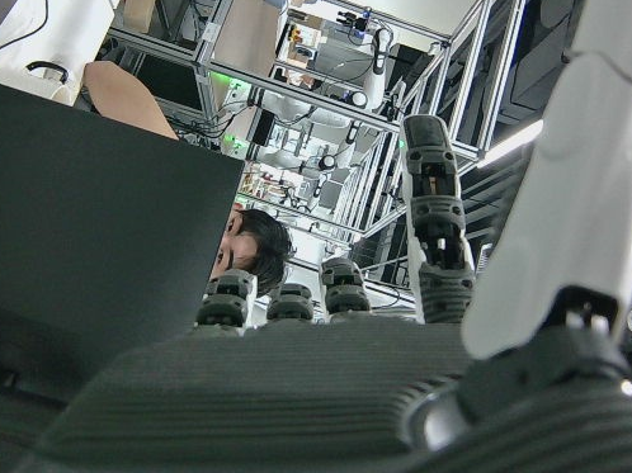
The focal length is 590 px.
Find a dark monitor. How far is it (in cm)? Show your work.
Location: (81, 220)
Edge pixels: (10, 375), (94, 114)
Span in pixels = sqrt((94 - 10)^2 + (375 - 114)^2) = 274 px
True span ≈ 27.0 cm
Distance = focal length * true span / span in pixels = 590 * 27.0 / 274 = 58.1 cm
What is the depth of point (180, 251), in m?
0.59
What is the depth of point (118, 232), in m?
0.58
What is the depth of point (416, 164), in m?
0.20
